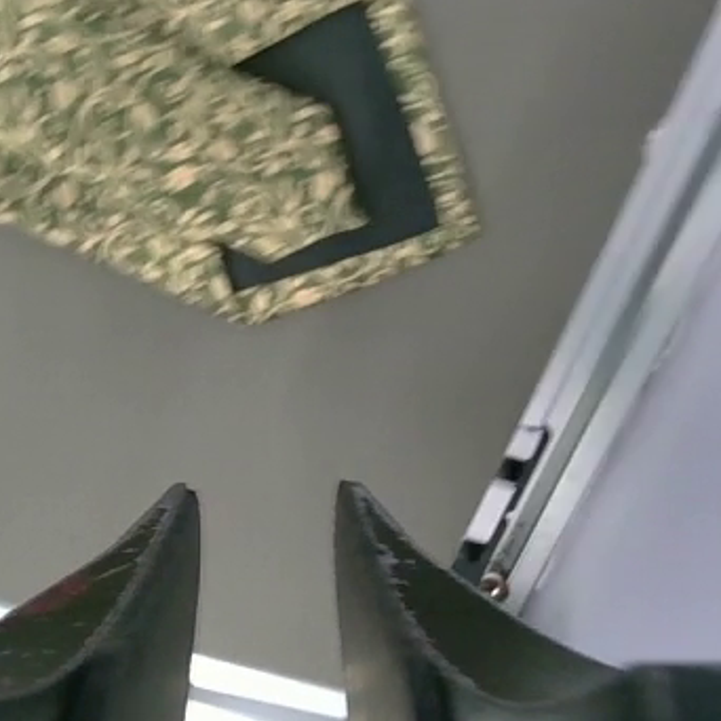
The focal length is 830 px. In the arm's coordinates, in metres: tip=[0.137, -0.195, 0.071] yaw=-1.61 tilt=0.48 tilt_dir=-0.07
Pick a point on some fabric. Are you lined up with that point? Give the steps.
Fabric: at (17, 49)
Spot straight below the gripper: (265, 381)
Gap right in the image: about -0.048 m
Gap up in the image: about 0.077 m
Image right, in the arm's axes = (cos(yaw), sin(yaw)) = (cos(-1.61), sin(-1.61)) = (-0.039, -0.999)
Image up, in the arm's axes = (-sin(yaw), cos(yaw)) = (0.999, -0.039)
Move = gap right * image right + gap up * image up = -0.048 * (-0.039, -0.999) + 0.077 * (0.999, -0.039) = (0.079, 0.045) m
New position = tip + move = (0.137, -0.195) + (0.079, 0.045) = (0.216, -0.150) m
Length of the move = sqrt(0.079^2 + 0.045^2) = 0.091 m
Lined up (within 0.02 m)? 0.091 >= 0.02, so no
